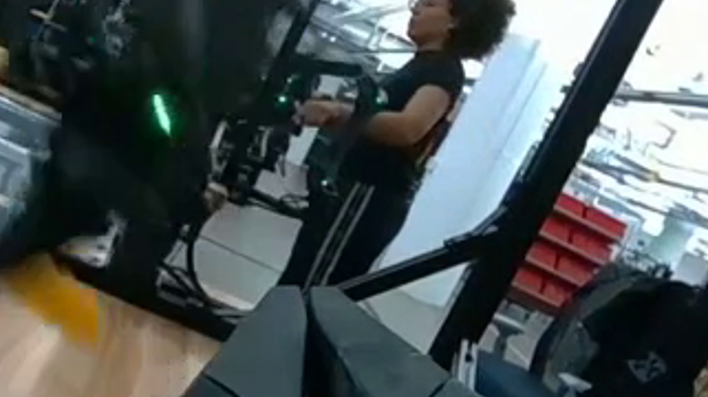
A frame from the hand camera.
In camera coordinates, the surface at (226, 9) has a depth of 34 cm.
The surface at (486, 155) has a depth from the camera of 487 cm.
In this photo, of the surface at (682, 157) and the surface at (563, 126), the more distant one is the surface at (682, 157).
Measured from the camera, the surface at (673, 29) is 495 cm away.
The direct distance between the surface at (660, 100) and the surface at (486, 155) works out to 121 cm.
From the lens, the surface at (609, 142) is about 510 cm away.
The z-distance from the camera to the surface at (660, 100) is 504 cm.
